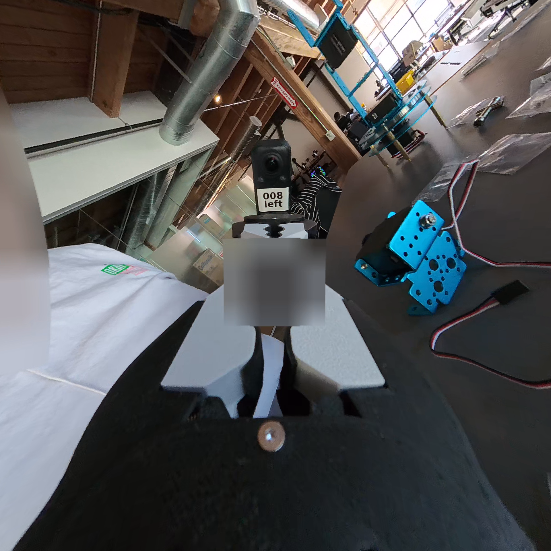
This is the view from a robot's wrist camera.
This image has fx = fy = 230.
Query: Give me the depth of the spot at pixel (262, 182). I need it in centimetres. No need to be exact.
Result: 27
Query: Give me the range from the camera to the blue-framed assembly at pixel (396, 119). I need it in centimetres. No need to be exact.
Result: 36
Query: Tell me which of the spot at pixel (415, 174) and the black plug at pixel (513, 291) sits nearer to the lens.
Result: black plug at pixel (513, 291)
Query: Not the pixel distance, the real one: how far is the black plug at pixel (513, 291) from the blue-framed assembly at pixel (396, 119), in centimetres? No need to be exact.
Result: 35
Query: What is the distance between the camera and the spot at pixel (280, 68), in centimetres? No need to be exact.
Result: 302
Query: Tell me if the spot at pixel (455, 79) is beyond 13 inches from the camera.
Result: yes
